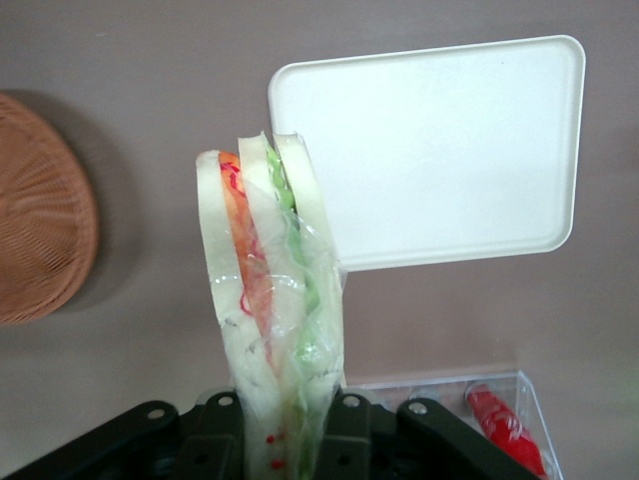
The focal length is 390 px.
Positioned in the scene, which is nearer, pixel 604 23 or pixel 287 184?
pixel 287 184

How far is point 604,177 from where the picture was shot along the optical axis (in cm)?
50.1

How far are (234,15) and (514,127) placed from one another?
36.6 cm

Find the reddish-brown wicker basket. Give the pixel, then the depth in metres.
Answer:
(40, 215), 0.498 metres

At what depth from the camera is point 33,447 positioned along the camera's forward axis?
620mm

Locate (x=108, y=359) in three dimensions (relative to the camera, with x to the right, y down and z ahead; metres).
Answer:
(-0.320, 0.171, 0.576)

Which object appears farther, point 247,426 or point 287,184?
point 287,184

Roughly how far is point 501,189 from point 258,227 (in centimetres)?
46.3

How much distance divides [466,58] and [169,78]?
0.36m

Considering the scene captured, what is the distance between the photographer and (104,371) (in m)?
0.58

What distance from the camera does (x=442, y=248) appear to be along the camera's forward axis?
1.726 feet

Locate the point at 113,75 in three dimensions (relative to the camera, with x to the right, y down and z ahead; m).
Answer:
(-0.254, -0.206, 0.468)

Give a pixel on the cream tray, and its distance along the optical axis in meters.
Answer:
[449,150], 0.490 meters

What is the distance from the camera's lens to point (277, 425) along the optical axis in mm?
110

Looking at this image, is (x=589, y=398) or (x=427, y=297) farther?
(x=589, y=398)

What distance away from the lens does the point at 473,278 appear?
540 mm

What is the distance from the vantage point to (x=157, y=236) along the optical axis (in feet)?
1.72

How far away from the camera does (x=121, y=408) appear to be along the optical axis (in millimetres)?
601

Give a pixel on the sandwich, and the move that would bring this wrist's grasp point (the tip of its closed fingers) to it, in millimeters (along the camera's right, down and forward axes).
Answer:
(272, 300), offset (-3, -36, -46)

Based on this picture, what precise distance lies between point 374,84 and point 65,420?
2.226 feet
